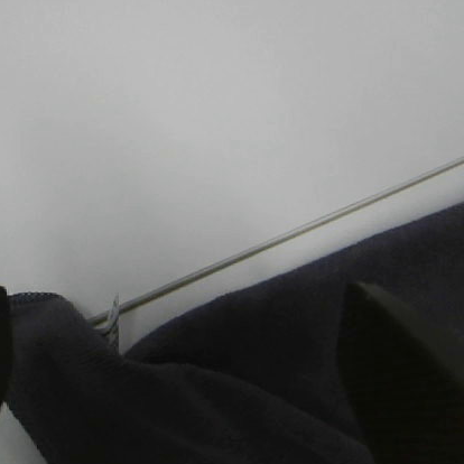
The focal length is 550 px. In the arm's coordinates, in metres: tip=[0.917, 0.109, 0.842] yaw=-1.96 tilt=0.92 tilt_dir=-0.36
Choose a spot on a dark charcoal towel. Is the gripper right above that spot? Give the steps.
Dark charcoal towel: pixel (233, 387)
Going straight down, the gripper lands at: (179, 410)
Gap right in the image ≈ 0.021 m
Gap up in the image ≈ 0.009 m
Image right, in the arm's axes = (cos(yaw), sin(yaw)) = (cos(-1.96), sin(-1.96)) = (-0.379, -0.925)
Image up, in the arm's axes = (-sin(yaw), cos(yaw)) = (0.925, -0.379)
Move = gap right · image right + gap up · image up = 0.021 · (-0.379, -0.925) + 0.009 · (0.925, -0.379) = (0.000, -0.023) m
Goal = tip + move = (0.917, 0.109) + (0.000, -0.023) = (0.917, 0.086) m
Length of the move = √(0.000² + (-0.023)²) = 0.023 m
Lined up (within 0.02 m)? 0.023 ≥ 0.02, so no
